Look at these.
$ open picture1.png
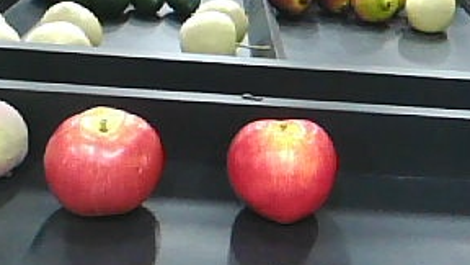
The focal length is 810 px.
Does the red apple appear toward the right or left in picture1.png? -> Left.
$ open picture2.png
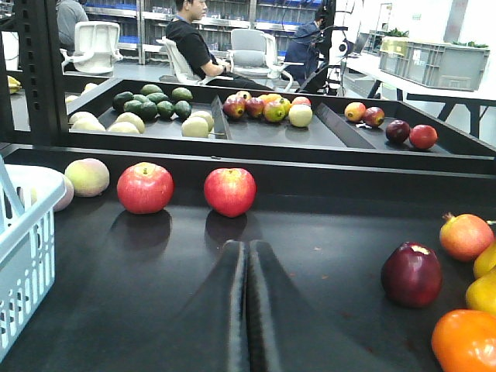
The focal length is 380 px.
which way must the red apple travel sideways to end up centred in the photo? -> Right.
